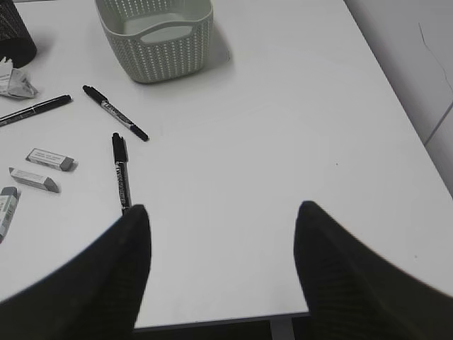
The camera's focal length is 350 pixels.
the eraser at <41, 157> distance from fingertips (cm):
37.6
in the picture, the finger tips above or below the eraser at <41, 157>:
below
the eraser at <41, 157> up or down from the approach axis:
down
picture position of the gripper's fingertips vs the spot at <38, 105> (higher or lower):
lower
